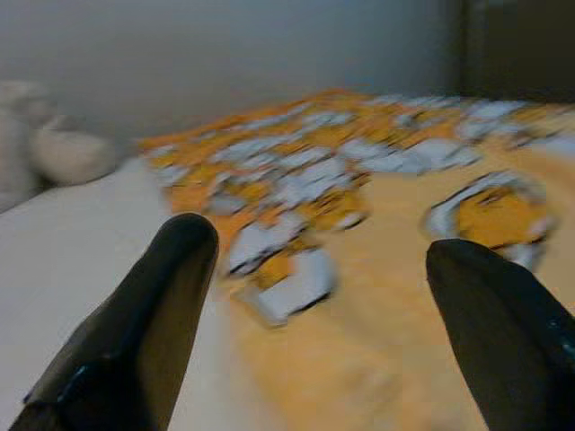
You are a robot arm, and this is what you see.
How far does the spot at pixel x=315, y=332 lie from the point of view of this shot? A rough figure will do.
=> It's 289 millimeters away.
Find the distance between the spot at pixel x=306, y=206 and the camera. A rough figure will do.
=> Roughly 546 millimeters.
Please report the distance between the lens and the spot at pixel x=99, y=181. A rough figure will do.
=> About 973 millimeters.
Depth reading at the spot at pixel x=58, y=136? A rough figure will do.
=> The spot at pixel x=58, y=136 sits about 969 millimeters away.
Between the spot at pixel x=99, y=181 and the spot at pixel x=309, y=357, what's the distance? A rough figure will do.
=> Close to 899 millimeters.
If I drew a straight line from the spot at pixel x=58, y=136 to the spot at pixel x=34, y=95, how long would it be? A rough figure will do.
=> About 115 millimeters, straight-line.
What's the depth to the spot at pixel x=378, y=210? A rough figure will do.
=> About 505 millimeters.
